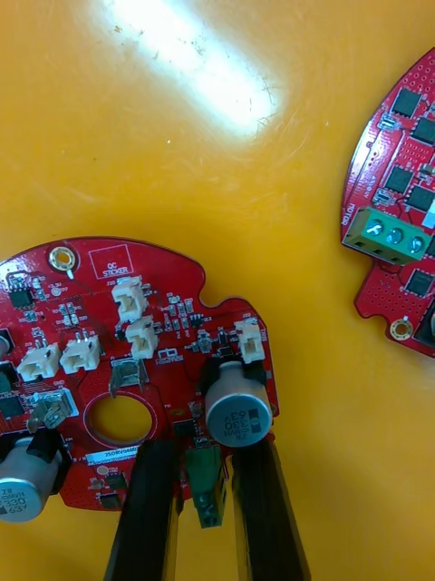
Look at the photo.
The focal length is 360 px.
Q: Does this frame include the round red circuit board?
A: Yes.
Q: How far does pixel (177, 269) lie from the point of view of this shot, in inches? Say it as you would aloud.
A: Three inches.
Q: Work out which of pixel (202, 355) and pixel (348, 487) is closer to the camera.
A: Pixel (202, 355).
